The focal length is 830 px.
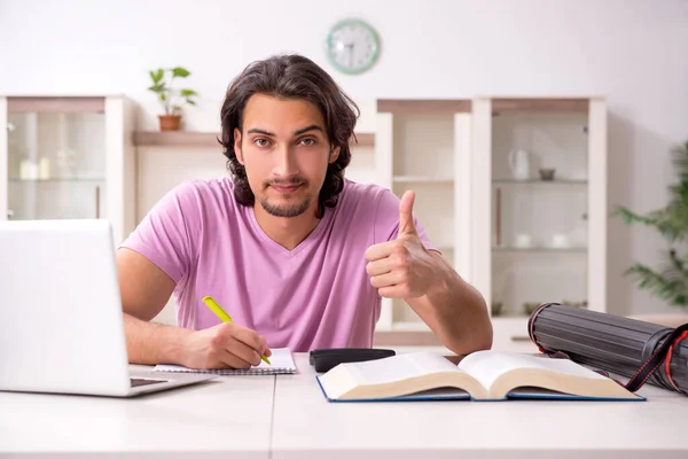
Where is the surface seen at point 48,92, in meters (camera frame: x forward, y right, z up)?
(4.40, -1.56, 0.73)

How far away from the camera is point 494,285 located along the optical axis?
4.39 meters

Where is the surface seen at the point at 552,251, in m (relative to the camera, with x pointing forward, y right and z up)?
(4.45, 1.12, -0.12)

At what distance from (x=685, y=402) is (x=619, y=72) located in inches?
154

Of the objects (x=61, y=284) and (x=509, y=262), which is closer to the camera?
(x=61, y=284)

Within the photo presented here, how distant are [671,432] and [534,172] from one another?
3.61 m

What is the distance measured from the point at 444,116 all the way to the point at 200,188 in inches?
102

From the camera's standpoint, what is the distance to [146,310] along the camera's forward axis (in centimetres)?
185

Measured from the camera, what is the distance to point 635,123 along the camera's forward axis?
15.6 ft

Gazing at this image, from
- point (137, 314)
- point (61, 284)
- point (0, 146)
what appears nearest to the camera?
point (61, 284)

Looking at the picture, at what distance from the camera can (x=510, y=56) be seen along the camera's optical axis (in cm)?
470

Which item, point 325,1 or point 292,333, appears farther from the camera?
point 325,1

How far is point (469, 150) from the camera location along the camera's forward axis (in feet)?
14.3

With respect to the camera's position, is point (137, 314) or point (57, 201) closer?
point (137, 314)

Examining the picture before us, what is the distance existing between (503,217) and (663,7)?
1582 millimetres

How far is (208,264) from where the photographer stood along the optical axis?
1.99 meters

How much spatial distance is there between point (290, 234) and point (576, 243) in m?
2.77

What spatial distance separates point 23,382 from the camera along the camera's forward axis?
117cm

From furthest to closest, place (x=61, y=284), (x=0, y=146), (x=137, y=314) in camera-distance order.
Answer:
1. (x=0, y=146)
2. (x=137, y=314)
3. (x=61, y=284)

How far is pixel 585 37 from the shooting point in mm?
4730

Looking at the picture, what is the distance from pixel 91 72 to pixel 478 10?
2.20 meters

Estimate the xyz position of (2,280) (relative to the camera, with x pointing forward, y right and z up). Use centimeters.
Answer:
(115, -47, -7)

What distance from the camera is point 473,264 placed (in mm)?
4340
